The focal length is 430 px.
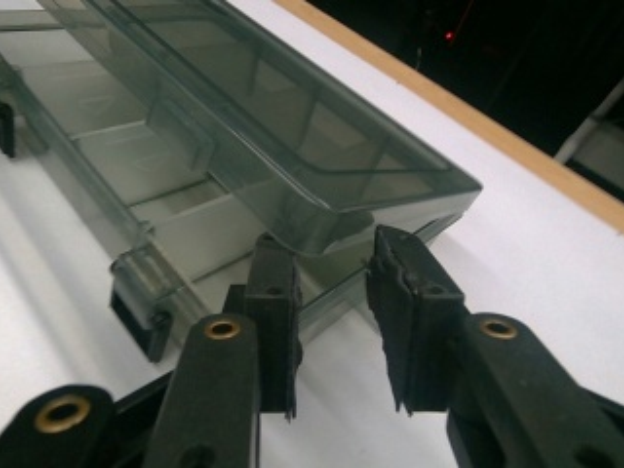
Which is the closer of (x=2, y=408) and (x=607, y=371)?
(x=2, y=408)

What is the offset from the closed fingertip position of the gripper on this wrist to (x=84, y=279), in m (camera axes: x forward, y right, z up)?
(0.041, -0.089, -0.010)

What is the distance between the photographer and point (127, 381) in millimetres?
133

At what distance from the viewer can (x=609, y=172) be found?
140.9 cm

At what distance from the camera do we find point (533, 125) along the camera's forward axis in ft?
5.553

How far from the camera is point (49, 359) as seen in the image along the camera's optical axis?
0.131 metres

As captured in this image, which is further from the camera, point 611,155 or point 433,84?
point 611,155

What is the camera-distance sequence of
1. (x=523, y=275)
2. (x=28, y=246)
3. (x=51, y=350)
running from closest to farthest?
(x=51, y=350), (x=28, y=246), (x=523, y=275)

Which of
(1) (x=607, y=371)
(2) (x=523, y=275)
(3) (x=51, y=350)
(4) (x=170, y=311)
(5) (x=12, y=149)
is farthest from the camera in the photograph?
(2) (x=523, y=275)

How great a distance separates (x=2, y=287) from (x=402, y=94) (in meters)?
0.311

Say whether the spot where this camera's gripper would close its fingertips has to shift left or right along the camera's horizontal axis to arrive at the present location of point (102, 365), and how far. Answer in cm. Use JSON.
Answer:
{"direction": "left", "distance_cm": 7.3}

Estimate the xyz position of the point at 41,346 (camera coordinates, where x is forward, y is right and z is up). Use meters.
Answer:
(0.133, -0.087, -0.036)

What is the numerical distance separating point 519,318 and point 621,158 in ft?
4.868

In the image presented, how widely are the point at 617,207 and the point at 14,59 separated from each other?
43.4cm

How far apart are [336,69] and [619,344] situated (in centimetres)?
27.4

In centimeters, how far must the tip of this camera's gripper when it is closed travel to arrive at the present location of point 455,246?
14.1

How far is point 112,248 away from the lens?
15.7cm

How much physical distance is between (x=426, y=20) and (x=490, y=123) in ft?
4.339

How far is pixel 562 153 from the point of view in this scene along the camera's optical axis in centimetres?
142.3

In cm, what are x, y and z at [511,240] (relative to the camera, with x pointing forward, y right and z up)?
(25.3, 11.8, -0.4)

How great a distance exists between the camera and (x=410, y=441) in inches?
5.84

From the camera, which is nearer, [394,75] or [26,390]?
[26,390]

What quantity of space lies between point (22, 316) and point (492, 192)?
0.883ft

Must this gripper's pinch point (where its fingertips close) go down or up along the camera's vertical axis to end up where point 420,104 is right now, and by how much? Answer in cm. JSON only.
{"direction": "up", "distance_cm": 11.3}

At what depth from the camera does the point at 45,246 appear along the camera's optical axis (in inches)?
6.25

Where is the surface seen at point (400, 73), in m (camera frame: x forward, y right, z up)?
(0.441, 0.091, 0.167)

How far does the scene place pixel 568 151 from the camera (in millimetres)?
1407
